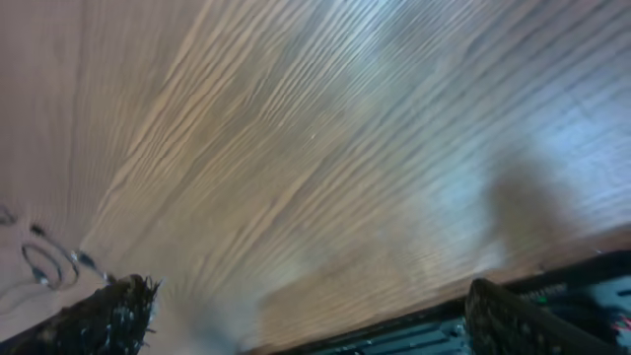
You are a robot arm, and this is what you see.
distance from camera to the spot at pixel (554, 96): 21.0 centimeters.
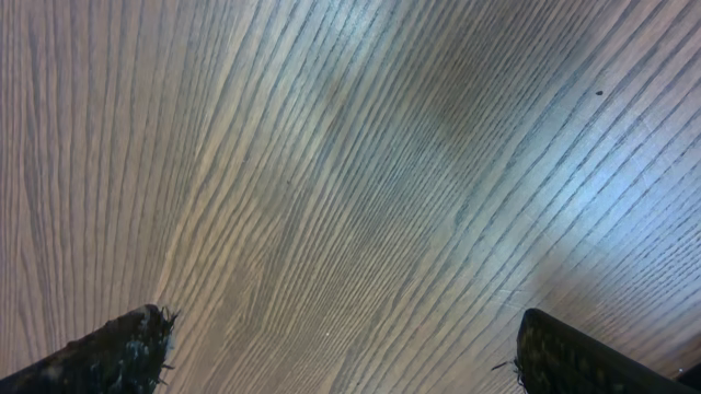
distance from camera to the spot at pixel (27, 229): 29.0 centimeters.
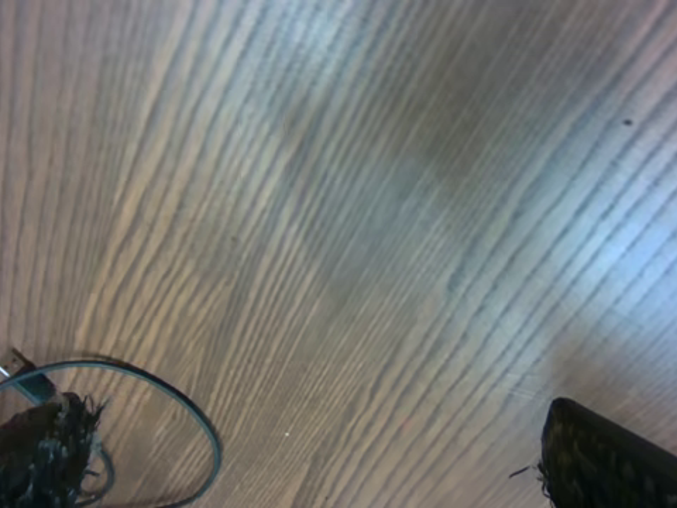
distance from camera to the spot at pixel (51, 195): 23.2 centimeters.
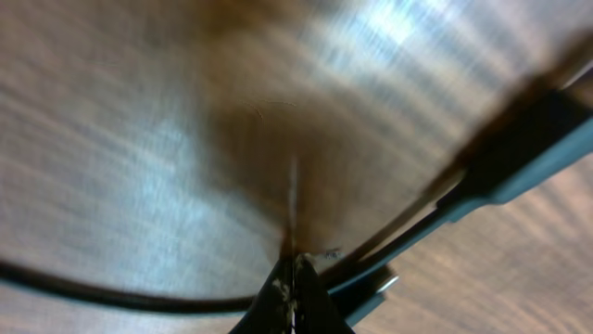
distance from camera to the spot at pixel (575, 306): 11.8 centimeters.
